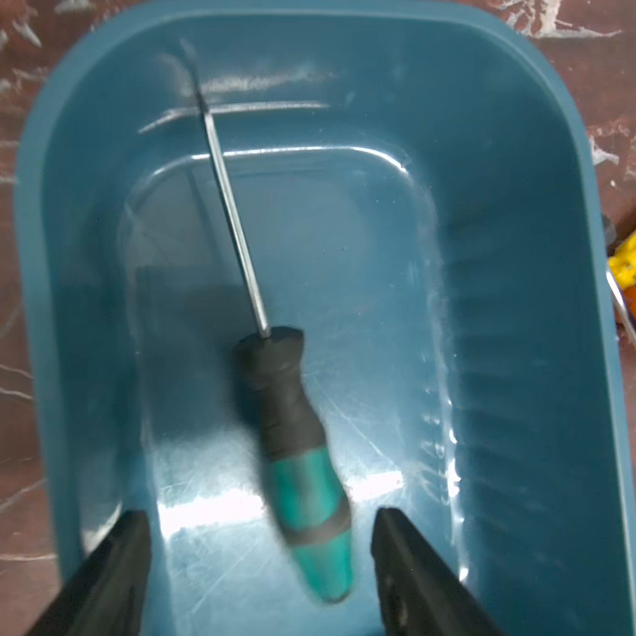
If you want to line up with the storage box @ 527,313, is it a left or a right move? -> Right
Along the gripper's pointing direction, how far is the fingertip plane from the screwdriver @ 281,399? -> 4.9 cm
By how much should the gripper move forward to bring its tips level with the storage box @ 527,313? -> 6.8 cm
